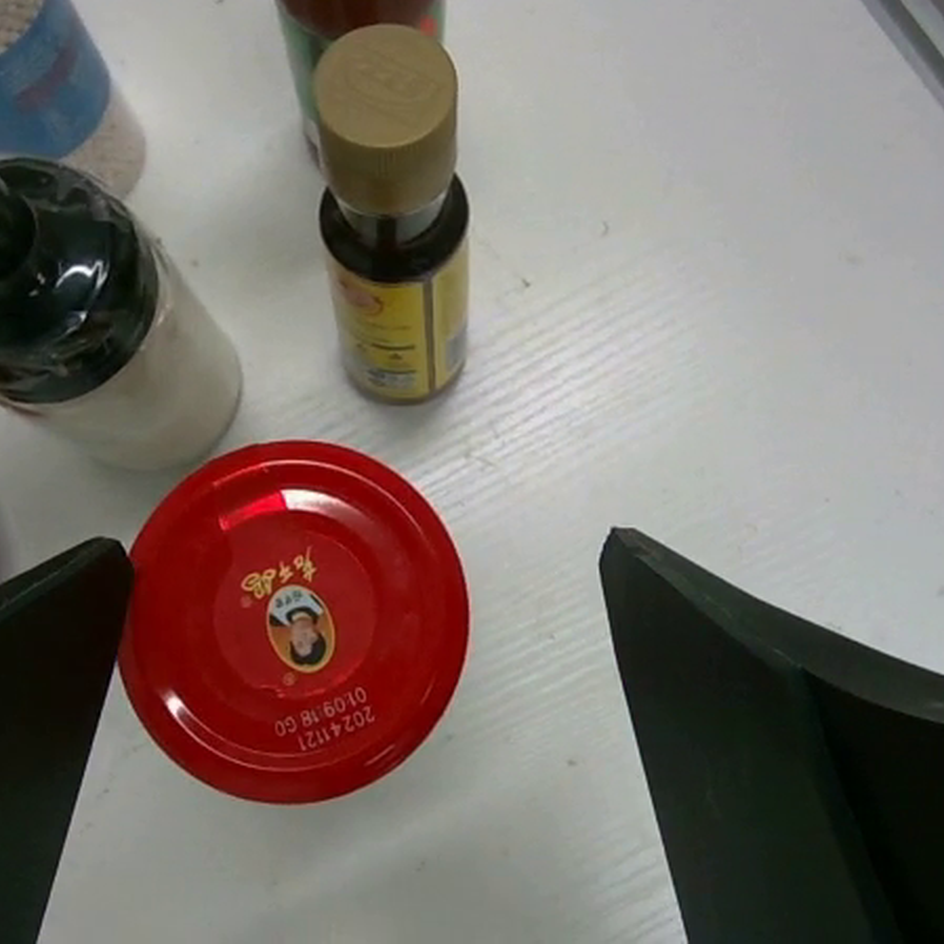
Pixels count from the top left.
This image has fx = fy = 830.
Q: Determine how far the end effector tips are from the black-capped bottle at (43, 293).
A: 3.9 inches in a straight line.
